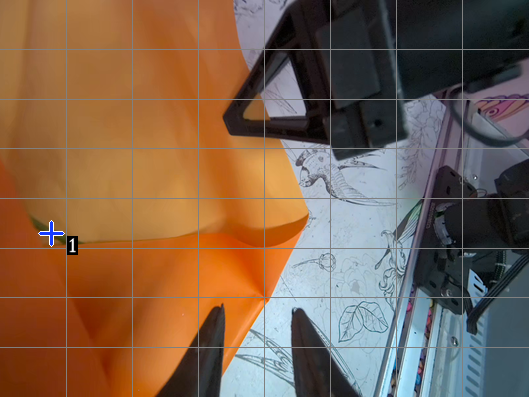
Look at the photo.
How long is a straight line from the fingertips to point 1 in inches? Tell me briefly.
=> My estimate: 7.6 inches.
